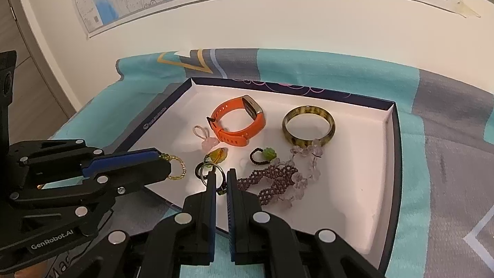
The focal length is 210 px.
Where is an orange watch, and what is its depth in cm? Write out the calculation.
Location: (236, 137)
Endpoints: (218, 139), (256, 102)
Size in the image = √((256 − 218)² + (139 − 102)²) = 53 px
True size ≈ 6.2 cm
Distance = focal length × true size / size in the image = 210 × 6.2 / 53 = 24.6 cm
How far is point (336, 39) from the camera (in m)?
0.246
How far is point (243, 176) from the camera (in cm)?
20.5
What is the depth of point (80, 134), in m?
0.363
